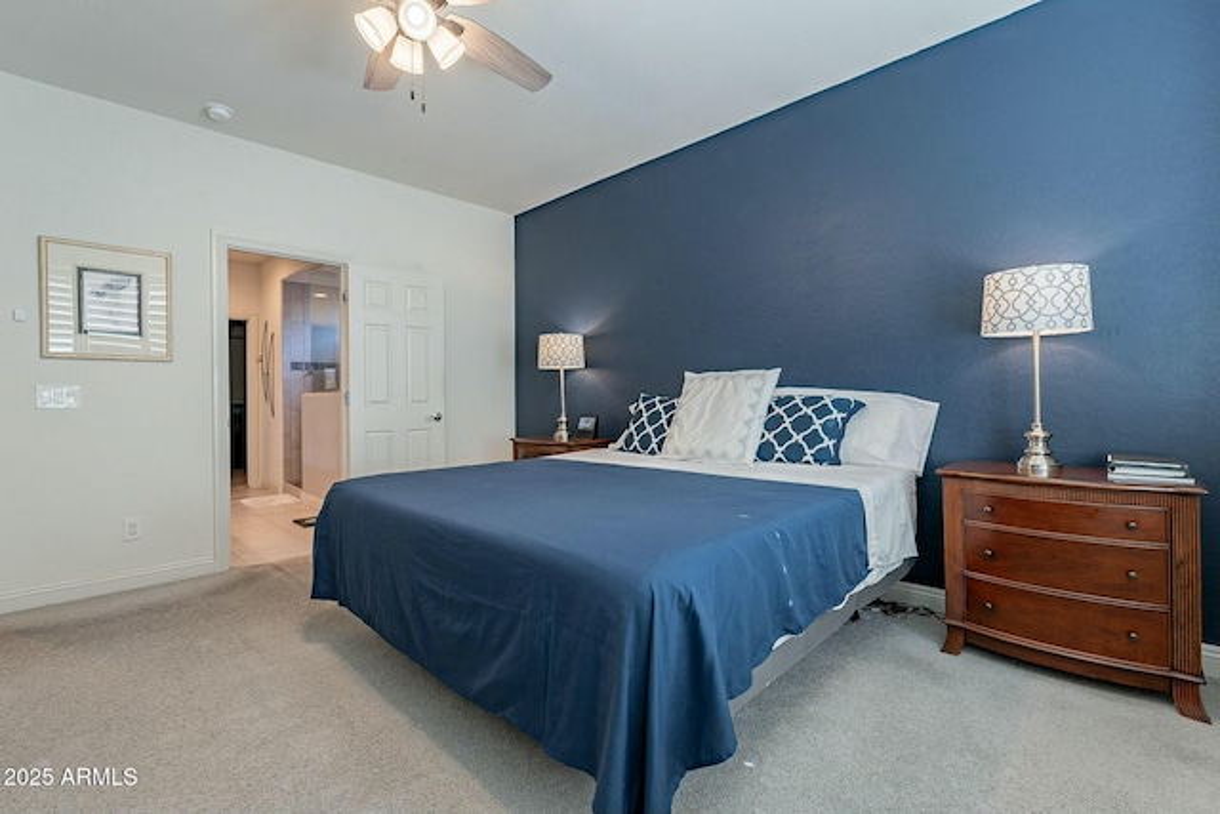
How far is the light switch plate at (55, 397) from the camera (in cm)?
290.6
